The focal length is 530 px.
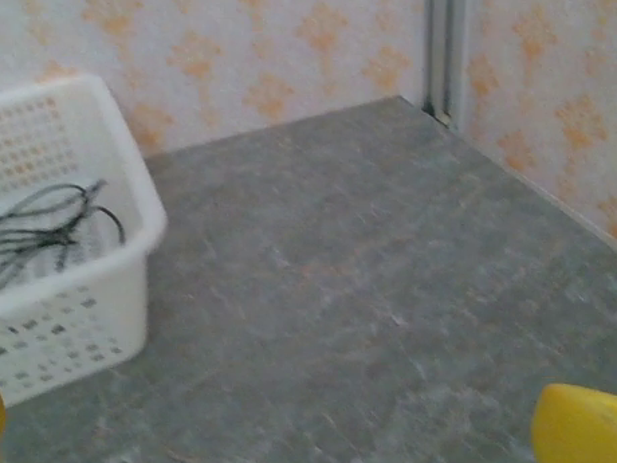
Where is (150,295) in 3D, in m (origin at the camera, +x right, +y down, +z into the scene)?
(-0.119, 0.049, 0.390)

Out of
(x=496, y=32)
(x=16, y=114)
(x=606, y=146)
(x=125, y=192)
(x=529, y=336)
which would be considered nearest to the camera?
(x=529, y=336)

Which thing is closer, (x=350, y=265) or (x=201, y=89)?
(x=350, y=265)

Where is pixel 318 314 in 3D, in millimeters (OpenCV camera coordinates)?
(6, 56, 359)

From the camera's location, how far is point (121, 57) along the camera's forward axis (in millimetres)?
518

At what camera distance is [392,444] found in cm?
28.0

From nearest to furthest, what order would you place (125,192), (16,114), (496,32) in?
(125,192)
(16,114)
(496,32)

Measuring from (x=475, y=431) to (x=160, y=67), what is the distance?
0.447 m

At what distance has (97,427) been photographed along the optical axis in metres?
0.301

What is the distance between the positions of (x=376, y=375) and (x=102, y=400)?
0.167 m

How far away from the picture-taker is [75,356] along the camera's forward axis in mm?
300

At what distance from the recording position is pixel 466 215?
0.432 m

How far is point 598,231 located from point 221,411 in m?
0.363

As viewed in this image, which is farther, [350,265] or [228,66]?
[228,66]

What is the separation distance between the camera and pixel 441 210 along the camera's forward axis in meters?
0.441

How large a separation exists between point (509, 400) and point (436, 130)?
32.7 cm

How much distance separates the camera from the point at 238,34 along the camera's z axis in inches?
21.42

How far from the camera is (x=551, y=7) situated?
45.7cm

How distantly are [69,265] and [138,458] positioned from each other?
7.62 inches

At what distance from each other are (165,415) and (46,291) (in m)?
0.109

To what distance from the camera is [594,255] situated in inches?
14.95

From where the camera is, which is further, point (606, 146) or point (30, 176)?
point (30, 176)

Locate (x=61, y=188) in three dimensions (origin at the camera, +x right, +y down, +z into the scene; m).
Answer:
(-0.253, -0.044, 0.516)
